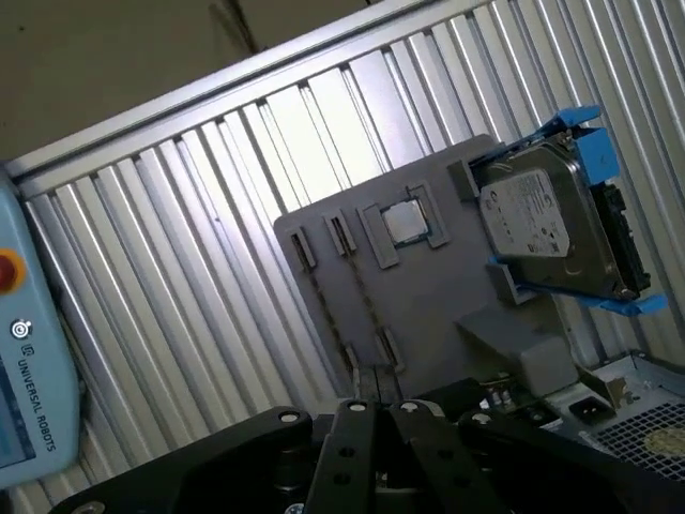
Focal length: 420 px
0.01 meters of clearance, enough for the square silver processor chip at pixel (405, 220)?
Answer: No
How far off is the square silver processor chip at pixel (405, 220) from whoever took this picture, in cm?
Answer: ~36.0 centimeters
